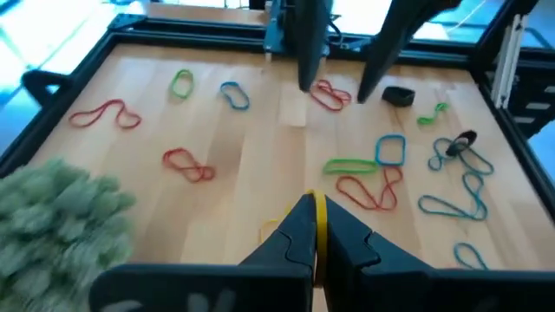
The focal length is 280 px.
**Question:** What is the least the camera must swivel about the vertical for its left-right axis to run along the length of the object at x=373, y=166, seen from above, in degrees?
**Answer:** 1

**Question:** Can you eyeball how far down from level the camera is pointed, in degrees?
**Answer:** 53

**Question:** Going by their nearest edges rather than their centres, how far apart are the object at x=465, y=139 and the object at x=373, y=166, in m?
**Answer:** 0.112

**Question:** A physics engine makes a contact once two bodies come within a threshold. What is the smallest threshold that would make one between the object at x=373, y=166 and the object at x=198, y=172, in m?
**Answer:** 0.150

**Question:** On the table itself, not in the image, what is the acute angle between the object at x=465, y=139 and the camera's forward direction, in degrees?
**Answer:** 49

